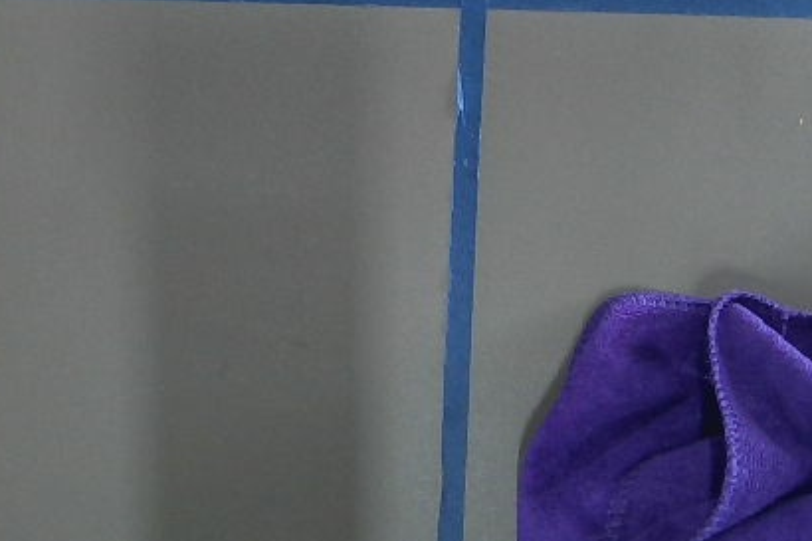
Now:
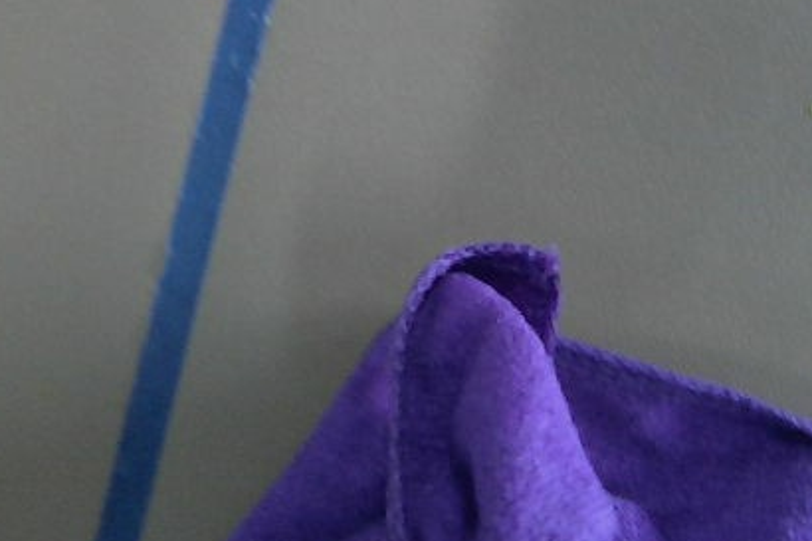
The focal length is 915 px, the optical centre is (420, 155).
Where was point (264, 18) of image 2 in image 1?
[478, 136]
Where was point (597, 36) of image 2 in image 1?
[669, 107]
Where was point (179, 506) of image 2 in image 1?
[486, 419]
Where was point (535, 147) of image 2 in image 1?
[647, 177]
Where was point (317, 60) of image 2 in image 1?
[513, 153]
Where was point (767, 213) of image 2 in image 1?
[786, 186]
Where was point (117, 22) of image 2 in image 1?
[395, 155]
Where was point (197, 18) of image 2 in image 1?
[439, 144]
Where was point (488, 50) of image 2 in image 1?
[609, 128]
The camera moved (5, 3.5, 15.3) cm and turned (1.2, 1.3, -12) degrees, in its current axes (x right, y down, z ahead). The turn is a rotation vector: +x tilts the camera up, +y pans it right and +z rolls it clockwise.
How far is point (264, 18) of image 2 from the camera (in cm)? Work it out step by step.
In image 1: (478, 136)
Lens distortion: small
Corrected for the turn = (478, 136) rotated by (-1.2, -1.3, 12) degrees = (458, 165)
Disparity in x = 458 - 264 = 194 px
Pixels from centre = 458 - 420 = 38 px
Depth = (focal length × move right - pixels from centre × move ahead) / disparity = (915 × 5 - 38 × 15.3) / 194 = (4575 - 581.4) / 194 = 3993.6 / 194 = 20.6 cm
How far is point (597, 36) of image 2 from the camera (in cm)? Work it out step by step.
In image 1: (669, 107)
Lens distortion: small
Corrected for the turn = (669, 107) rotated by (-1.2, -1.3, 12) degrees = (649, 177)
Disparity in y = 177 - 36 = 141 px
Pixels from centre = 177 - 155 = 22 px
Depth = (focal length × move down - pixels from centre × move ahead) / disparity = (915 × 3.5 - 22 × 15.3) / 141 = (3202.5 - 336.6) / 141 = 2865.9 / 141 = 20.3 cm
